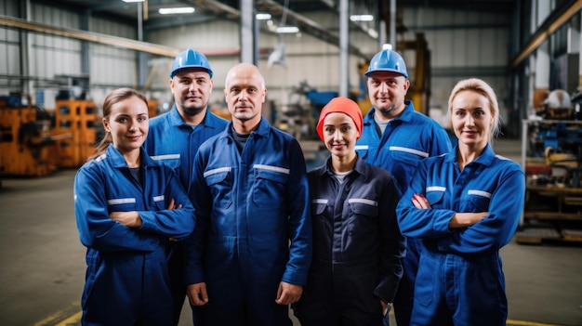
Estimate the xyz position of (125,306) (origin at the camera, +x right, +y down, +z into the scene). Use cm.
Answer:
(-73, 64, 216)

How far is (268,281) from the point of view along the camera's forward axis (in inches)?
92.0

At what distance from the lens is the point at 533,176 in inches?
261

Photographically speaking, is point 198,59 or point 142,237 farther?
point 198,59

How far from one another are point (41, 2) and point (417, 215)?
73.2 feet

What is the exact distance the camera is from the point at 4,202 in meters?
8.95

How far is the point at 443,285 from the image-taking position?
2105 mm

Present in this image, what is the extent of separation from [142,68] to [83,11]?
16.7 feet

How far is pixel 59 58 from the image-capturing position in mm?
21656

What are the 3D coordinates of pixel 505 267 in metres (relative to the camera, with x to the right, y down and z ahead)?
(2.28, 1.11, 5.16)

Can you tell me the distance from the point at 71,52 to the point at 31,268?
64.5 feet

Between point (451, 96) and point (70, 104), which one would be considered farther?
point (70, 104)

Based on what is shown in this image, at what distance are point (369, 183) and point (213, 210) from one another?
77 centimetres

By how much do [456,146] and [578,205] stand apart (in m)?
5.01

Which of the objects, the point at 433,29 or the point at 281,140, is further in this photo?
the point at 433,29

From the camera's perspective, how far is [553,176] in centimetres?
675

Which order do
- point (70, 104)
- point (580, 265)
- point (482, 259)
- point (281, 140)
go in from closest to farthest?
point (482, 259)
point (281, 140)
point (580, 265)
point (70, 104)

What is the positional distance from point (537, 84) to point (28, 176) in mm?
17592

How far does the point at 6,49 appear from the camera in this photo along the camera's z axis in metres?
18.4

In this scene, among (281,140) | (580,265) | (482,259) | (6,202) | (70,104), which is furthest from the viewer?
(70,104)

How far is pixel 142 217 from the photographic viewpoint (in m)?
2.14

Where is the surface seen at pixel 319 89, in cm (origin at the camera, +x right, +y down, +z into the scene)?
(158, -409, 2705)

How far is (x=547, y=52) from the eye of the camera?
18.0m
